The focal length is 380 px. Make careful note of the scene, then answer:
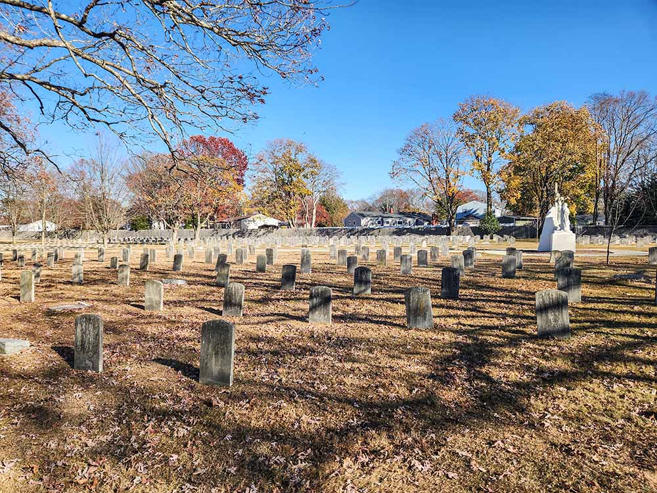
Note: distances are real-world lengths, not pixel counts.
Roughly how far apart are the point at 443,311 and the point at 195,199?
30154 mm

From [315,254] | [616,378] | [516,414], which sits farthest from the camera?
[315,254]

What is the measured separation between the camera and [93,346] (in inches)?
195

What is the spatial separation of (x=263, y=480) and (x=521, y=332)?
5.25 metres

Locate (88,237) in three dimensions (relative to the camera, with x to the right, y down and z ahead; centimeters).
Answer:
(-2844, -105, 4519)

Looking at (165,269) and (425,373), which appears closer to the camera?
(425,373)

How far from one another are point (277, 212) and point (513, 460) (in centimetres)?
5069

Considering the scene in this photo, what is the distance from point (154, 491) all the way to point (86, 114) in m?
6.67

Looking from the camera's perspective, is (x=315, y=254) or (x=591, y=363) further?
(x=315, y=254)

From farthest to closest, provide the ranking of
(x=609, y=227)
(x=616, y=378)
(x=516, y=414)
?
(x=609, y=227) > (x=616, y=378) > (x=516, y=414)

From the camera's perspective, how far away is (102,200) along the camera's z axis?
1324 inches

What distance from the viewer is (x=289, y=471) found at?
2996 mm

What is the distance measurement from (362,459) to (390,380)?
1.63 meters

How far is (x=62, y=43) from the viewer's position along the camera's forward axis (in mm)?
5637

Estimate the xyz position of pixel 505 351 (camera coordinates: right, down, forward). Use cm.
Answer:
(263, 155, 566)

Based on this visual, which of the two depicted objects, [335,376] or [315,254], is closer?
[335,376]

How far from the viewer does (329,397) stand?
14.0 ft

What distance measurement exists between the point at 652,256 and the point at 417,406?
52.8 ft

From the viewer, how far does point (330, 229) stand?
54969 mm

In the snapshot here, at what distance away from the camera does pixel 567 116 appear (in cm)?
3872

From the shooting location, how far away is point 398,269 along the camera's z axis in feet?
48.6

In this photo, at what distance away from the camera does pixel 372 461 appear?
3129 millimetres

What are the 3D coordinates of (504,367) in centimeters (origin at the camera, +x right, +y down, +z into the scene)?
(233, 161, 507)
